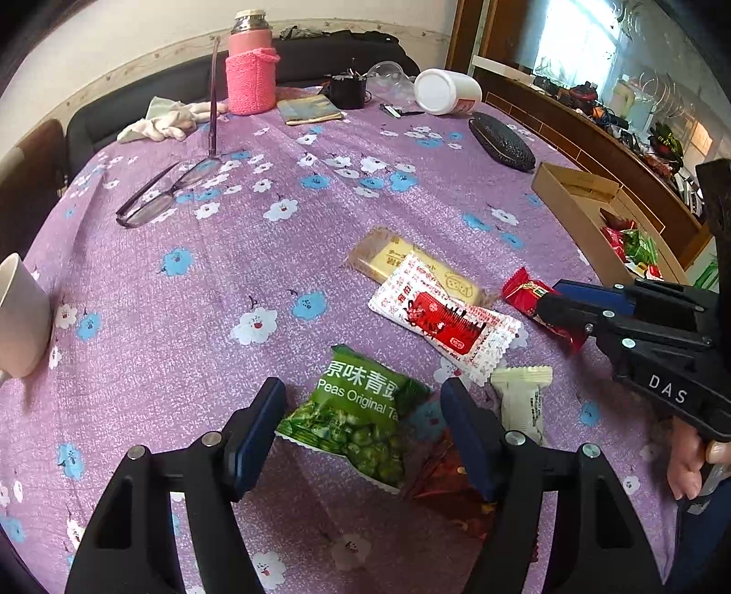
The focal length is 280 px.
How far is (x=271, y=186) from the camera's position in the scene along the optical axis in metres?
0.211

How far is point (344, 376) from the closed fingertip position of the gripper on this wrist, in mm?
18

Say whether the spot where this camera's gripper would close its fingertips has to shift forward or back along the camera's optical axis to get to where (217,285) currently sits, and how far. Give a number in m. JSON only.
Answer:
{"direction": "forward", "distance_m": 0.025}

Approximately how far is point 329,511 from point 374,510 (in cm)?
2.0

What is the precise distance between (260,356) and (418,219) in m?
0.146

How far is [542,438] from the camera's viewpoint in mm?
119

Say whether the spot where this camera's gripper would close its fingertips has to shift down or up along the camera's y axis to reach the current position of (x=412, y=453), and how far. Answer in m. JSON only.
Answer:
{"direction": "down", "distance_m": 0.032}

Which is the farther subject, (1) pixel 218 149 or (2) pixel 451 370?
(1) pixel 218 149

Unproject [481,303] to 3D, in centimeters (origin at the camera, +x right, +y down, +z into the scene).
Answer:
(7.3, -0.3, 16.2)

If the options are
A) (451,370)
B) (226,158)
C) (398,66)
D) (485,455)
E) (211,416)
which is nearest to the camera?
(485,455)

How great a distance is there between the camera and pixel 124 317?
134mm

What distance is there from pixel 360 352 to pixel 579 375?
14.5cm

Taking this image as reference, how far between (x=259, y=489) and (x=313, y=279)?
118 mm

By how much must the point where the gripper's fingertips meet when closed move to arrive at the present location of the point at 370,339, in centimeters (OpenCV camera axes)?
(0.4, -1.8, 1.6)

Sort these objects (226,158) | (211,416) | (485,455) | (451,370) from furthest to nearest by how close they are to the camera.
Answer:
1. (226,158)
2. (451,370)
3. (211,416)
4. (485,455)

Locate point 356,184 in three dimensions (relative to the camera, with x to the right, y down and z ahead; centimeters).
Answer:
(-0.6, -10.0, 21.3)

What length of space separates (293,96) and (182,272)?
1.288 feet

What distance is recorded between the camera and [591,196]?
28.7cm

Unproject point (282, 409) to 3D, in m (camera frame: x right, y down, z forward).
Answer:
(-0.034, 0.043, 0.109)

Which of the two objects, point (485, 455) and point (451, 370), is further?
point (451, 370)

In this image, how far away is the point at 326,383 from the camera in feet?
0.373

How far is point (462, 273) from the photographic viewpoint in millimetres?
176

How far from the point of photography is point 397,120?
0.343 m

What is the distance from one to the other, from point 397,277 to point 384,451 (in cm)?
8.7

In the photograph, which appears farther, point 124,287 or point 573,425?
point 124,287

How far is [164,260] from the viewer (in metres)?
0.162

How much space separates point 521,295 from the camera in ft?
0.514
